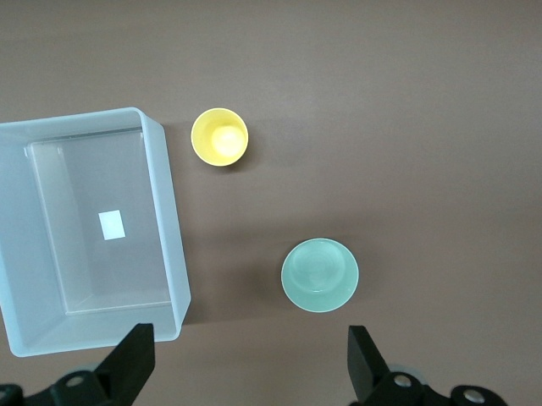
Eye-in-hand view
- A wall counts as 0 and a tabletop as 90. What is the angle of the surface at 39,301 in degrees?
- Roughly 3°.
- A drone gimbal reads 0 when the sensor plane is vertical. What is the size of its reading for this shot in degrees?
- Roughly 80°.
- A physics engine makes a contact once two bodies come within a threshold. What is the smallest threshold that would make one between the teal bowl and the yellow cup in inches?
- Roughly 6.8 inches.
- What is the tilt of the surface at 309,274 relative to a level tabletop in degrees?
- Roughly 2°.
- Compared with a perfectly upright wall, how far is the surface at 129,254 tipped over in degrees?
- Roughly 90°.
